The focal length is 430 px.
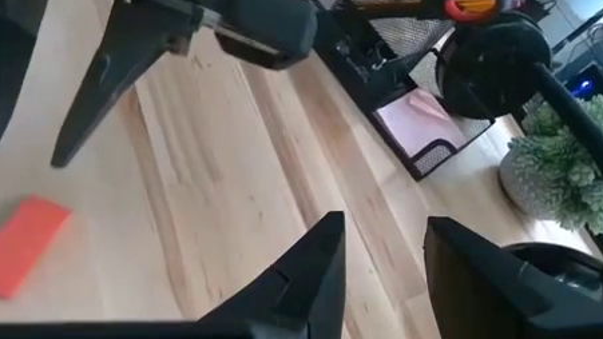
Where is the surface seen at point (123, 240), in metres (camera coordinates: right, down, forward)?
(-0.092, 0.037, 0.239)

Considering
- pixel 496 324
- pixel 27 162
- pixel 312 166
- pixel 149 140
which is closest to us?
pixel 496 324

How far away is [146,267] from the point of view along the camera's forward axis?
23.8 centimetres

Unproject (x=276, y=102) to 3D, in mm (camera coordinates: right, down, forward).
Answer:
(-19, -55, 351)

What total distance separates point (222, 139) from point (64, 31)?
0.119 m

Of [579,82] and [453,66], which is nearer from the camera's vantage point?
[453,66]

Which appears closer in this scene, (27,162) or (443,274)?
(443,274)

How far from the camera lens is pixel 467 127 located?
461 millimetres

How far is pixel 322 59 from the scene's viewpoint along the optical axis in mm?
411

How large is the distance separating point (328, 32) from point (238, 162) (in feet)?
0.599

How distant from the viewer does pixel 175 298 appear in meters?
0.237

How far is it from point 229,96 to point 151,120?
0.212ft

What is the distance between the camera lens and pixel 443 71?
443 mm

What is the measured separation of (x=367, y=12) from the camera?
411 mm

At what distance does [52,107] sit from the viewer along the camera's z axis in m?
0.258

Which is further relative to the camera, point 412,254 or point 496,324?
point 412,254

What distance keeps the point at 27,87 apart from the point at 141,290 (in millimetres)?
132

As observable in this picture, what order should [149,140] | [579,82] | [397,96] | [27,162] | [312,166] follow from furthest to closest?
1. [579,82]
2. [397,96]
3. [312,166]
4. [149,140]
5. [27,162]

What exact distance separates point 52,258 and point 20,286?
17 mm

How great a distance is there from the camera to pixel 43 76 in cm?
26.5

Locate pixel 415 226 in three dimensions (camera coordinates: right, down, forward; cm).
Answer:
(9.6, 4.8, 35.7)

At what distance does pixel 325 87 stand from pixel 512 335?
0.351 m

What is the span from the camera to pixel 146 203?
0.256m
